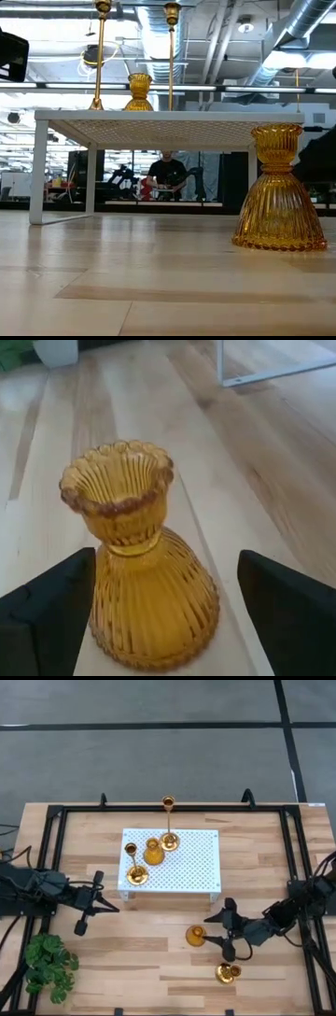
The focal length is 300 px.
### Relative to the gripper, is the upright amber ribbed candle holder at (137, 564) on the left?
Yes.

### the depth at the upright amber ribbed candle holder at (137, 564)? A rough figure will do. Answer in a sentence.
It's roughly 124mm from the lens.

### Using the camera on my hand, how far up or down is the upright amber ribbed candle holder at (137, 564) from where I point? A rough figure will do. Tell me briefly.
Target offset 9mm down.

